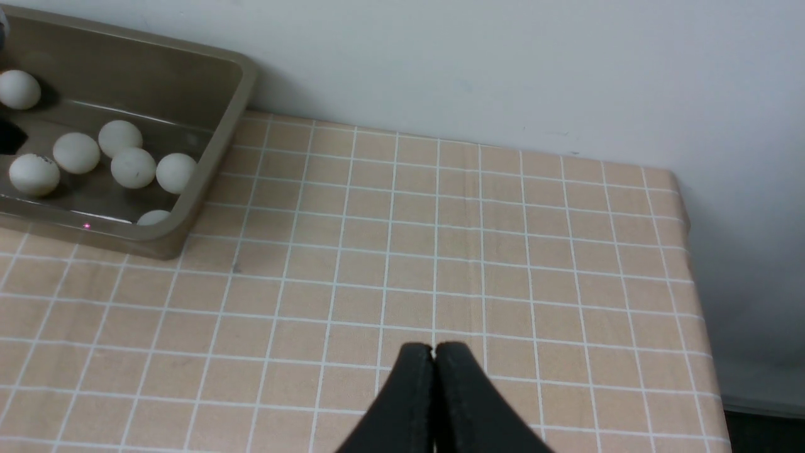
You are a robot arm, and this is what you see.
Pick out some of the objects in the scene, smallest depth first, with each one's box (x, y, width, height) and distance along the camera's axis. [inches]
- white ball: [136, 210, 34, 16]; 20.6 in
- white ball: [9, 154, 51, 43]; 21.0 in
- white ball: [111, 148, 45, 41]; 21.4 in
- white ball: [53, 132, 47, 42]; 21.4 in
- white ball: [156, 153, 40, 41]; 21.5 in
- white ball: [98, 120, 45, 38]; 21.8 in
- white ball: [0, 70, 42, 40]; 23.0 in
- brown tray: [0, 6, 257, 253]; 23.6 in

